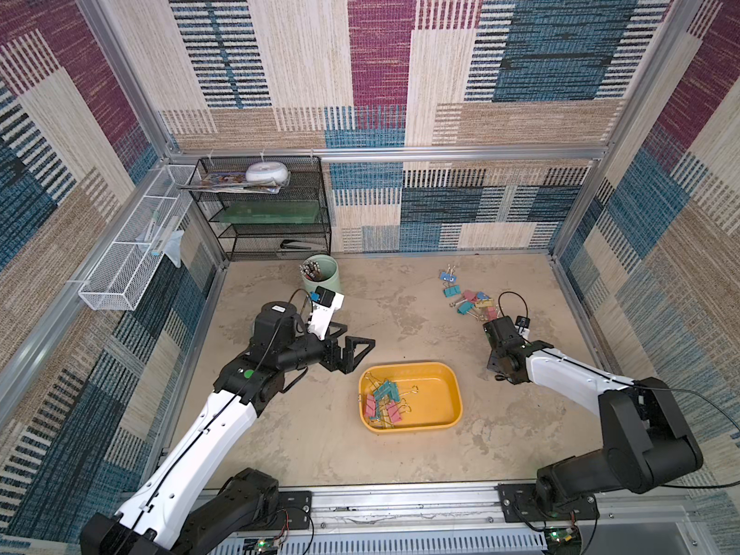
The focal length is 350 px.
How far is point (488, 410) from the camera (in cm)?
89.1
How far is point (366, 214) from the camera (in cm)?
114.6
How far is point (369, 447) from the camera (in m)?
0.837
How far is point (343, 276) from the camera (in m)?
1.191
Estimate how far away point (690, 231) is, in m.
0.734
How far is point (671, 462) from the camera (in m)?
0.440
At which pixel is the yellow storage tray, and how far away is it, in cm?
(437, 404), 89.1 cm
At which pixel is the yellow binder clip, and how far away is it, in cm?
(386, 422), 84.7 cm
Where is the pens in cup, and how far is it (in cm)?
(311, 269), 95.4 cm
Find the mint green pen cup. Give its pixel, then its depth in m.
(329, 280), 0.963 m
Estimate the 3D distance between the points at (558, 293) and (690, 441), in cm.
72.6
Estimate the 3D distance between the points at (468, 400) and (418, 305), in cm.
32.2
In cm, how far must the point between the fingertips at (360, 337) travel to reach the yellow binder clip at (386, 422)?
25.9
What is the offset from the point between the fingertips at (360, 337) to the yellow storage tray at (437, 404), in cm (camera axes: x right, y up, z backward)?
18.7, -19.3, -16.7
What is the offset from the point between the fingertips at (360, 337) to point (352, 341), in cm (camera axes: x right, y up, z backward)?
-1.0, 0.8, 10.1
